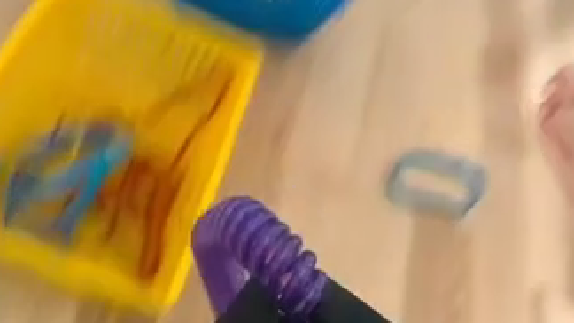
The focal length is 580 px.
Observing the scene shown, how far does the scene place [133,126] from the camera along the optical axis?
0.32 metres

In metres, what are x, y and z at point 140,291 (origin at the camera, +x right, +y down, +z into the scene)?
(-0.058, 0.052, 0.222)

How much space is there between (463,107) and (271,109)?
0.525 ft

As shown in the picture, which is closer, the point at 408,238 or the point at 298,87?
the point at 408,238

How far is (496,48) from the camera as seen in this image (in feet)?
1.66

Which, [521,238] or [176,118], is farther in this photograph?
[521,238]

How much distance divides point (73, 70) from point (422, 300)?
24.4 cm

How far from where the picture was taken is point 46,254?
21.8cm

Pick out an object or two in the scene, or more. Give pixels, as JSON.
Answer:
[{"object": "purple coiled ring", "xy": [257, 245]}]

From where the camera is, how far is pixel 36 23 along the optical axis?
27.2 centimetres

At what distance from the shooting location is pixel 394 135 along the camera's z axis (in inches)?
15.95

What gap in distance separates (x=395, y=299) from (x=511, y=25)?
12.12 inches

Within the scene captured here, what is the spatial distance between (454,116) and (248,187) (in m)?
0.18

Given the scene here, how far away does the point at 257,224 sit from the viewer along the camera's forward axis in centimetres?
10.3

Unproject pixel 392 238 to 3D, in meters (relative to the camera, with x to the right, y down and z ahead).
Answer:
(0.064, 0.048, 0.358)

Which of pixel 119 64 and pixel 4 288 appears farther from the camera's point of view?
pixel 119 64

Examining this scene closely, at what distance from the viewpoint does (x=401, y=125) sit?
0.41 metres

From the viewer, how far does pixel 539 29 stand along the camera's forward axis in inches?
21.39
